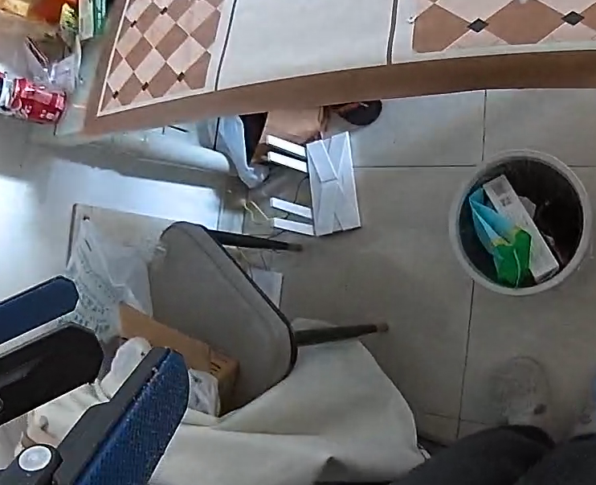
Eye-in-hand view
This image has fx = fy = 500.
distance from camera to point [470, 392]?
A: 106.5 cm B: 207.7 cm
A
What's the camera depth reading for point [405, 170]?
A: 86.4 cm B: 121.8 cm
B
Find which of point [185, 178] and point [593, 148] lies farther from the camera.
A: point [593, 148] B: point [185, 178]
B
If I'm looking through this camera, how far away is point [197, 273]?
A: 193.2 cm B: 96.9 cm
B
What's the z-distance of point [455, 177] from the camera?
A: 113.4 cm B: 71.1 cm
A
